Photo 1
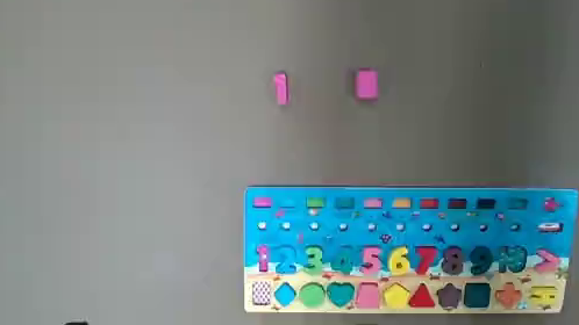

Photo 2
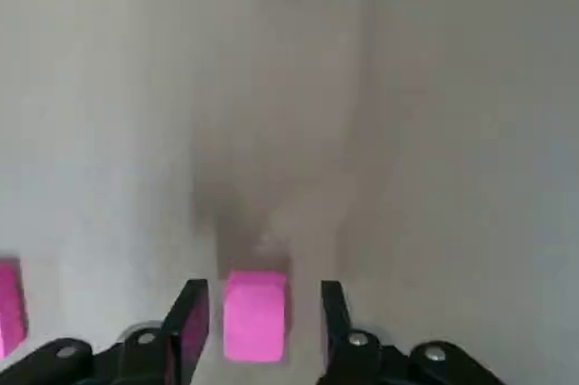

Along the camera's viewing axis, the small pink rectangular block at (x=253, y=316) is 16.6 cm out.
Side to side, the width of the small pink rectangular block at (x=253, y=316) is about 2.6 cm.
